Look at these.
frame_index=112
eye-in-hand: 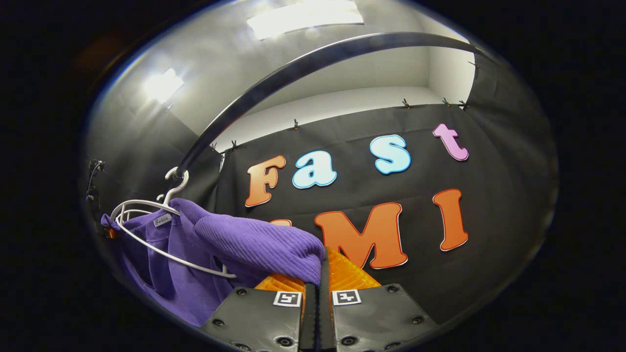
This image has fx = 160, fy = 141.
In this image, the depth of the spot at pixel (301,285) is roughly 72 mm.
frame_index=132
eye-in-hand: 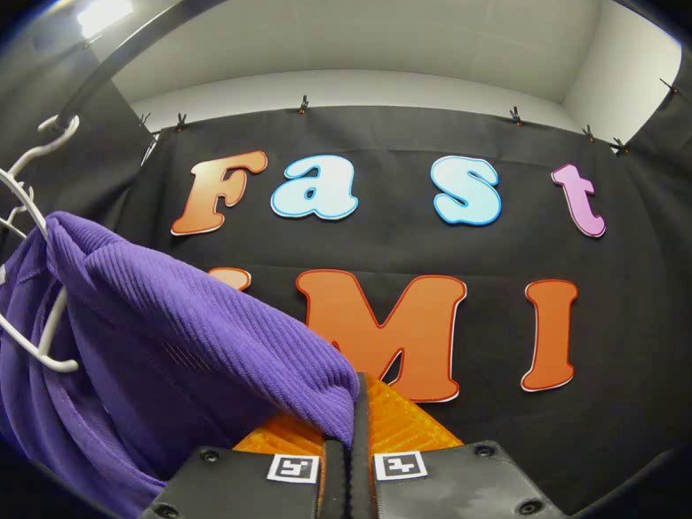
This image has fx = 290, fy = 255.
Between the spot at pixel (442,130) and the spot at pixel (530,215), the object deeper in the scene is the spot at pixel (442,130).
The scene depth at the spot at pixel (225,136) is 503 mm.
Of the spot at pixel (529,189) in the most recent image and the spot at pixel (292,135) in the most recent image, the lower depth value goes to the spot at pixel (529,189) in the most recent image.
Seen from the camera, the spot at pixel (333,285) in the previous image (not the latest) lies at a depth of 69 mm.
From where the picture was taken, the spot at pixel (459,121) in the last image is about 470 mm away.
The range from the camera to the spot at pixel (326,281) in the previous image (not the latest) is 73 mm.
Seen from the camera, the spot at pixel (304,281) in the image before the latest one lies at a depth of 75 mm.
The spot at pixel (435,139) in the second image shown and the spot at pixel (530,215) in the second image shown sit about 228 mm from each other.
